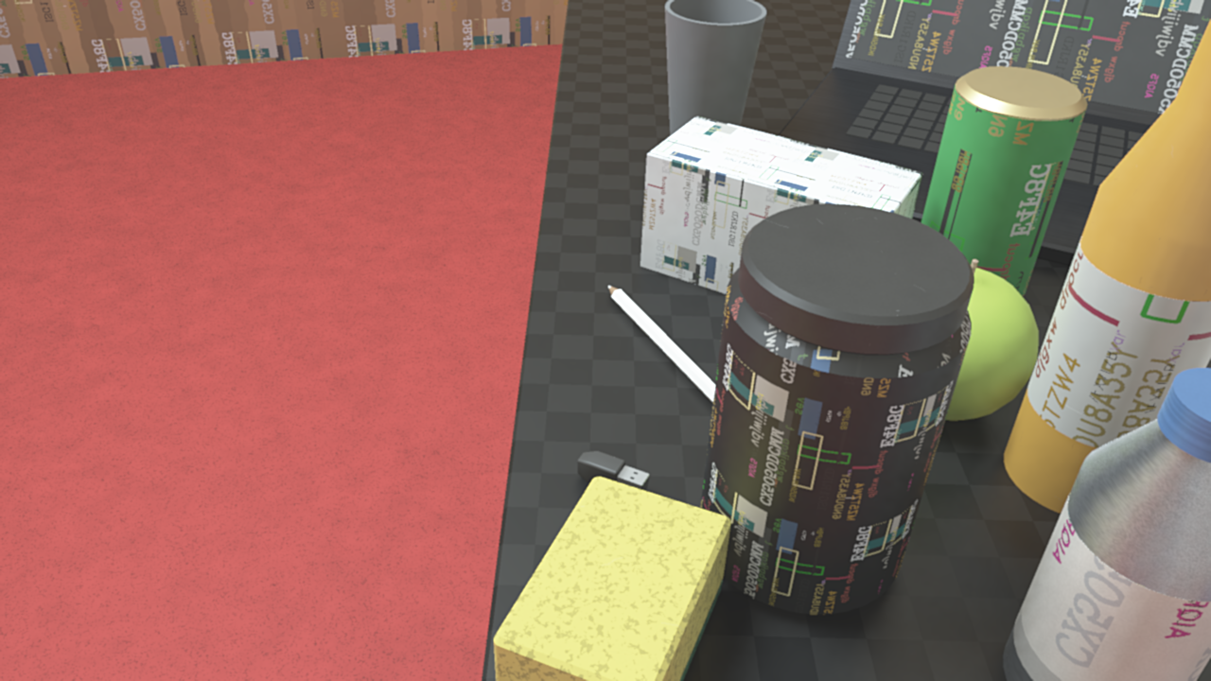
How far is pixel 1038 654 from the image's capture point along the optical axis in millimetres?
342

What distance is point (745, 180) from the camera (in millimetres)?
526

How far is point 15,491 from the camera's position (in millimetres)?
1638

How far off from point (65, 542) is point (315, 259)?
0.885 meters

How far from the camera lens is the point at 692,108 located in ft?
2.292

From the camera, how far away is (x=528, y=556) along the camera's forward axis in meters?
0.406

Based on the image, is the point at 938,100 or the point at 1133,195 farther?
the point at 938,100

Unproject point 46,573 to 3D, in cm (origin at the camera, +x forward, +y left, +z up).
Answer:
(150.0, 84.8, -35.4)

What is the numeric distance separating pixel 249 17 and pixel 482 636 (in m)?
2.450

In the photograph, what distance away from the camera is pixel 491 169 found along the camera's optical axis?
265.5 cm

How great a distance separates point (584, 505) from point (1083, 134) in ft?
1.842

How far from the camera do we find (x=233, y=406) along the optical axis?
1.830 metres

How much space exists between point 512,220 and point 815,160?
192.4cm

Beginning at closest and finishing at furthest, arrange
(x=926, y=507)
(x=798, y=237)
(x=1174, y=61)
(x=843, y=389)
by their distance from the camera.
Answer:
(x=843, y=389) < (x=798, y=237) < (x=926, y=507) < (x=1174, y=61)

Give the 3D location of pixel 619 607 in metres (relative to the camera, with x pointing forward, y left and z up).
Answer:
(0.336, -0.005, -0.091)

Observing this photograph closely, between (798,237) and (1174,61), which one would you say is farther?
(1174,61)

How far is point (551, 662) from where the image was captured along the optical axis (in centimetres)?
31.9
